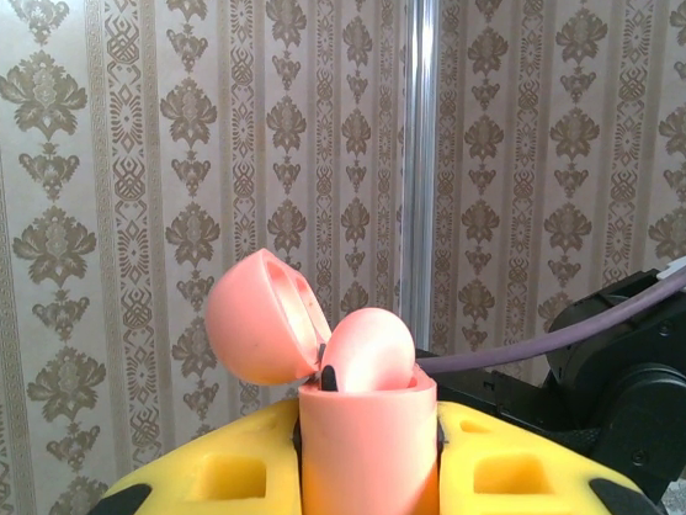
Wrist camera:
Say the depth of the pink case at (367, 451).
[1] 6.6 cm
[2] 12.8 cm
1

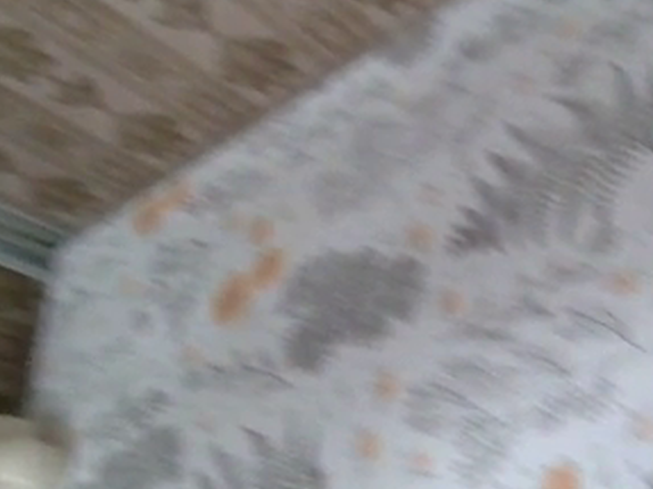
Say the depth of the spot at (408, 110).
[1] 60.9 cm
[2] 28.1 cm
1

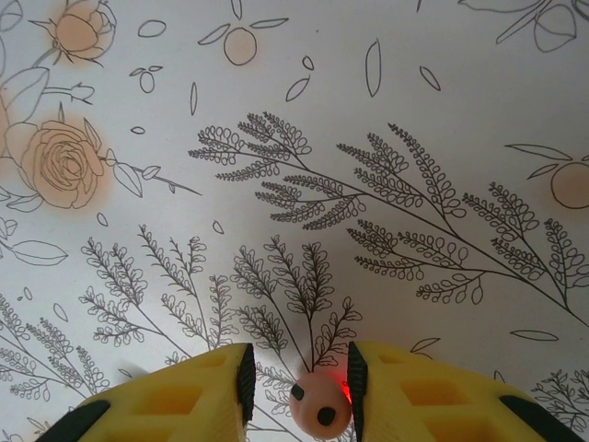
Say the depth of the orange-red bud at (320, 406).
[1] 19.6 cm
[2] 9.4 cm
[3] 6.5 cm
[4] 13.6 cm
2

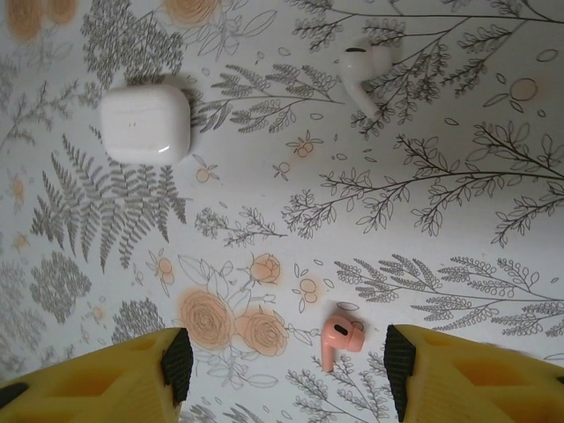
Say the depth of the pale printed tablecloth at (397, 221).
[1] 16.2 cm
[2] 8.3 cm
1

